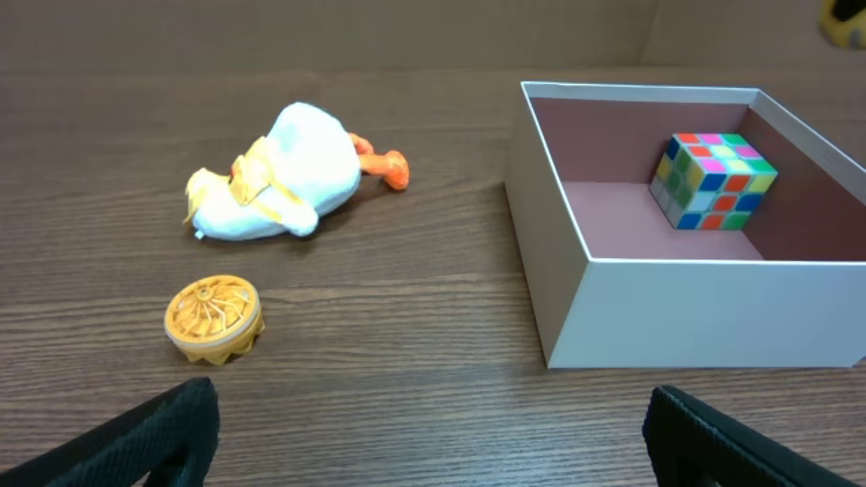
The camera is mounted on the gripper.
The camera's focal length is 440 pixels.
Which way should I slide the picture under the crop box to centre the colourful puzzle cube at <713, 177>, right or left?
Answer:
left
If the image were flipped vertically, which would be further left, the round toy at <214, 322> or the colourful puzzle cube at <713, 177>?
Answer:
the round toy
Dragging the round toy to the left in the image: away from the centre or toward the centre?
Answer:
away from the centre
